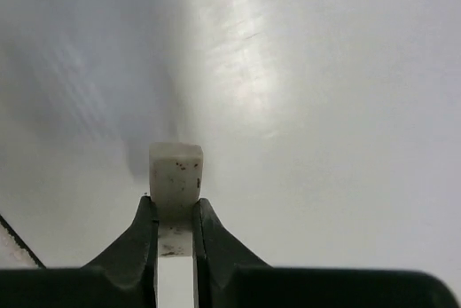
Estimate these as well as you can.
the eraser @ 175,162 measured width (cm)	2
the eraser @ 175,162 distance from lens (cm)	13
